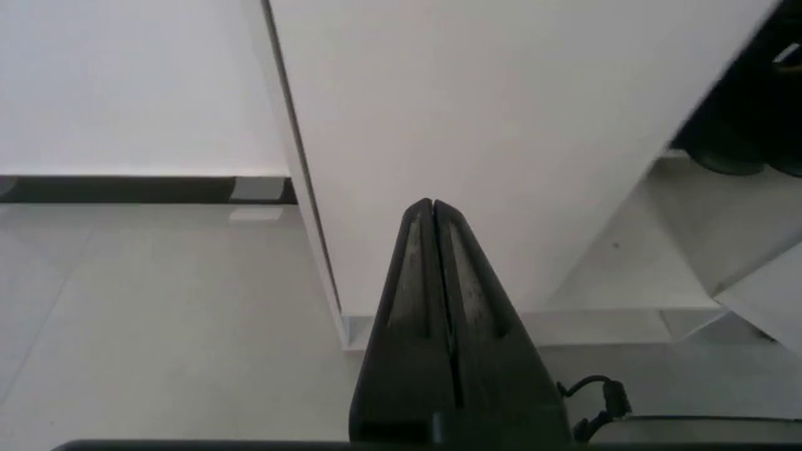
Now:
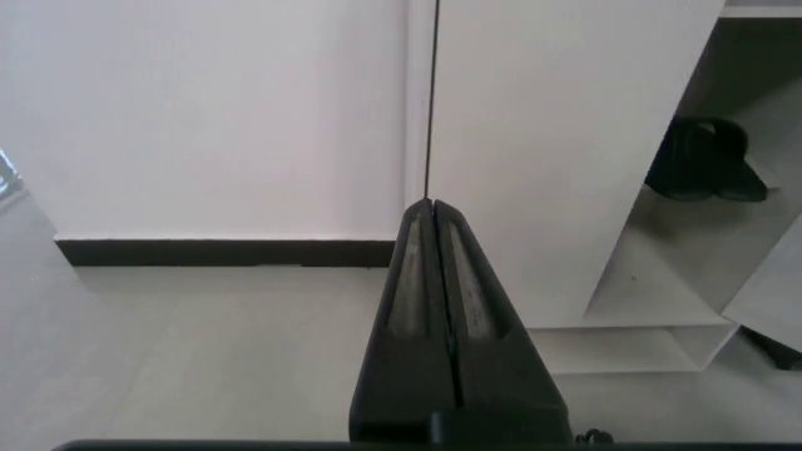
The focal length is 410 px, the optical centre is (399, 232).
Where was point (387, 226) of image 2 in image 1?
[332, 165]
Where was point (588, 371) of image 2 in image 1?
[551, 342]
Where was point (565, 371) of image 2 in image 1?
hidden
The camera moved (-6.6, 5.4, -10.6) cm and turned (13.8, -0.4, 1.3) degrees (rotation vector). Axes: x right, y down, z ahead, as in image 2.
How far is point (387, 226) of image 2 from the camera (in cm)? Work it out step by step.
Match in image 1: (332, 165)
Lens distortion: small
With the camera's turn undone = (332, 165) rotated by (-13.8, 0.4, -1.3) degrees = (335, 266)
Shift in x = 335 - 387 = -52 px
Pixels from centre = 335 - 399 = -64 px
Depth = (focal length * move right - pixels from centre * move ahead) / shift = (410 * (-6.6) - (-64) * (-10.6)) / (-52) = (-2706 - 678.4) / (-52) = -3384.4 / (-52) = 65.1 cm
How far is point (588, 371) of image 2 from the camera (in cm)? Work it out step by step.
Match in image 1: (551, 342)
Lens distortion: small
With the camera's turn undone = (551, 342) rotated by (-13.8, 0.4, -1.3) degrees = (574, 454)
Shift in y = 454 - 371 = 83 px
Pixels from centre = 454 - 232 = 222 px
Depth = (focal length * move down - pixels from centre * move ahead) / shift = (410 * 5.4 - 222 * (-10.6)) / 83 = (2214 - (-2353.2)) / 83 = 4567.2 / 83 = 55.0 cm
